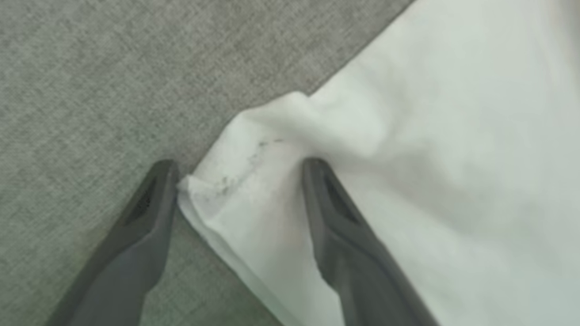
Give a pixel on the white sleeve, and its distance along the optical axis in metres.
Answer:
(471, 151), 0.104 metres

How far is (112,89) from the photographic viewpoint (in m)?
0.087

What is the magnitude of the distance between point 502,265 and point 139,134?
0.099 metres

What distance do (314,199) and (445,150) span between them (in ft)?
0.120

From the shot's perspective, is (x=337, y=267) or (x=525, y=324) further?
(x=525, y=324)

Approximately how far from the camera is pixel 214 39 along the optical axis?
9.0 centimetres

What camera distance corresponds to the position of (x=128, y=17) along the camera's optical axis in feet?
0.282

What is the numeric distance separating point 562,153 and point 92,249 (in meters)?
0.121

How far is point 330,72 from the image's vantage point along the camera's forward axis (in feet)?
0.316

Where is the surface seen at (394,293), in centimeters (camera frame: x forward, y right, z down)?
(7.2, 1.8, 2.3)

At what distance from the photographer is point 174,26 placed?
0.088 metres

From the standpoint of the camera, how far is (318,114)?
0.094 m

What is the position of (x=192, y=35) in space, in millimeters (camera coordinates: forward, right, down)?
(89, -23, -31)

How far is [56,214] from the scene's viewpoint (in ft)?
0.287

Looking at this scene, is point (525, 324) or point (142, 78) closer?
point (142, 78)

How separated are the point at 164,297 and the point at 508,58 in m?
0.103

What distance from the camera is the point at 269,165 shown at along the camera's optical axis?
9.6 cm
